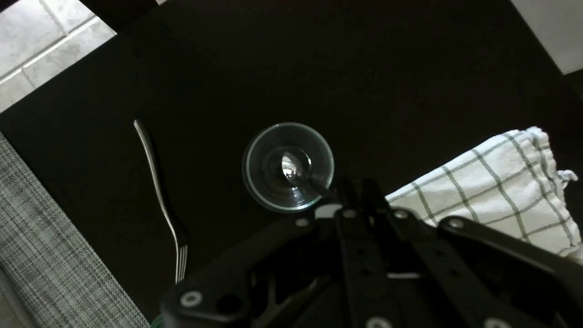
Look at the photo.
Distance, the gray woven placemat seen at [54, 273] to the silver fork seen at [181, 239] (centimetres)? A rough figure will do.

14

